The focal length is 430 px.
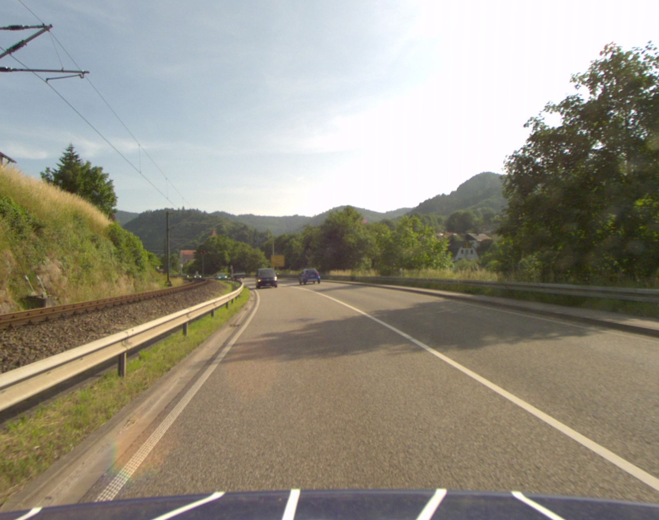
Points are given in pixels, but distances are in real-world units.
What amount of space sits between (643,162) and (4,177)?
2332 centimetres

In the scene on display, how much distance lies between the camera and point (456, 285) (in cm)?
2141

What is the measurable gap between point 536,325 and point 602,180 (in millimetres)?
6474

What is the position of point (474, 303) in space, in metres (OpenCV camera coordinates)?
(5.12, 1.58, 15.88)

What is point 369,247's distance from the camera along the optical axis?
195 ft

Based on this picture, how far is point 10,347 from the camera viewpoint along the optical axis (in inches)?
254

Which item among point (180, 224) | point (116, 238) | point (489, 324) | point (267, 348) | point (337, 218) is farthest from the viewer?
point (337, 218)

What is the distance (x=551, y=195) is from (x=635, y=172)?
8.81ft

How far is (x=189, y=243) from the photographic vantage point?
77.2 m

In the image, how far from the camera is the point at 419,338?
9.54 meters

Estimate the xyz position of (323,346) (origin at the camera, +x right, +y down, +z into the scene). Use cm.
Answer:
(-17, 183, 908)

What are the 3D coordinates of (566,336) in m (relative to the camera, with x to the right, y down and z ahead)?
(4.85, 1.59, 9.29)

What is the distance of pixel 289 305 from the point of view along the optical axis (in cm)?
2008

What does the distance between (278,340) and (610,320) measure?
25.1ft

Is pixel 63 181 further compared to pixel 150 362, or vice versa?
pixel 63 181

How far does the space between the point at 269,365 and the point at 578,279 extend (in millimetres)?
12730

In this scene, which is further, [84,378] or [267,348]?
[267,348]

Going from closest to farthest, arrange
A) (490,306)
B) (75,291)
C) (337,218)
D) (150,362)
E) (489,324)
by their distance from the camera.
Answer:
(150,362) < (489,324) < (490,306) < (75,291) < (337,218)

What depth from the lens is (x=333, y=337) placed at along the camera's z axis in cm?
1012

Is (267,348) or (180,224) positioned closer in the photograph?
(267,348)

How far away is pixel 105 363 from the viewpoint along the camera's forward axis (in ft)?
17.5

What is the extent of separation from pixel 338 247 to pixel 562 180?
41973 mm

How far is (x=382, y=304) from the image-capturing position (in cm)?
1806
